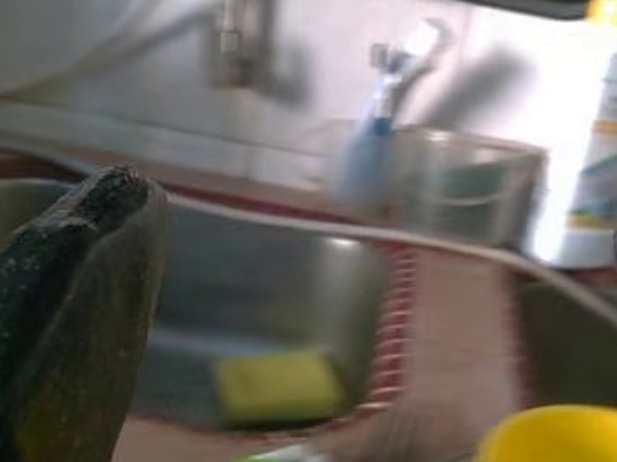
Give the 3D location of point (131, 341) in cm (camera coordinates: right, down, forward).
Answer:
(-2.1, 1.3, 8.6)

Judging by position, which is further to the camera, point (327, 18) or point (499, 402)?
point (327, 18)

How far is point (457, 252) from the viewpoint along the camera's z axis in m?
0.58

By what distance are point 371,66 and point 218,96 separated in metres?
0.16

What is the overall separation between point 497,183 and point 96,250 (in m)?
0.53

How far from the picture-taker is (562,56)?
1.868 feet

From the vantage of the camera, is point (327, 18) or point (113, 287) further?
point (327, 18)

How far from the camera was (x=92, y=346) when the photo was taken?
74mm

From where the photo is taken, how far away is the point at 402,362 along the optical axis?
0.41m

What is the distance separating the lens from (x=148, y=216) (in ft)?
0.30

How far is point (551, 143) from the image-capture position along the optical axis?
57.3 centimetres

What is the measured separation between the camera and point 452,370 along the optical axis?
0.41 metres

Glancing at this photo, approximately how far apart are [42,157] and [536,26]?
482mm

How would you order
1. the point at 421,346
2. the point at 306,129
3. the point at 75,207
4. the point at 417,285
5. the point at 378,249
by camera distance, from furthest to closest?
the point at 306,129, the point at 378,249, the point at 417,285, the point at 421,346, the point at 75,207

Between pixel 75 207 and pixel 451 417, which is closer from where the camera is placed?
pixel 75 207

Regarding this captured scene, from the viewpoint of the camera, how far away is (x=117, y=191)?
0.292 ft

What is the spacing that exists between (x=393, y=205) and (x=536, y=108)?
0.558ft

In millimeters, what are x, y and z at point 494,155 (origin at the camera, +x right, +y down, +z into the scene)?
(152, -62, 565)

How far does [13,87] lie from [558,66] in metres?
0.55

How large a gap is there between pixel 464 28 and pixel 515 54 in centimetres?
5.3

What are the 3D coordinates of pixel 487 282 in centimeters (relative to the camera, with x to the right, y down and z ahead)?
(13.9, 3.9, 54.2)

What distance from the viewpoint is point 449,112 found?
66.0 centimetres

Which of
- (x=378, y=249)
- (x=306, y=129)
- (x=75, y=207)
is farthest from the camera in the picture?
(x=306, y=129)
